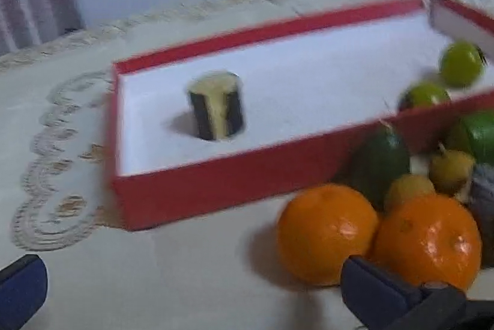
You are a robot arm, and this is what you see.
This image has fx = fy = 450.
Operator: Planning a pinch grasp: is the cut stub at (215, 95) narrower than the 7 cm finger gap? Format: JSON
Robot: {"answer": true}
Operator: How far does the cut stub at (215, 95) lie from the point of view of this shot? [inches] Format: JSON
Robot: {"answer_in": 11.0}
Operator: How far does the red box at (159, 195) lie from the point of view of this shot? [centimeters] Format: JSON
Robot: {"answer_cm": 22.4}
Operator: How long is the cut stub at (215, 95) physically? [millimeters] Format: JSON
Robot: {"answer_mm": 44}
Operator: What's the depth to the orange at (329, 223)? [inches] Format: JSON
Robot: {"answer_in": 6.6}
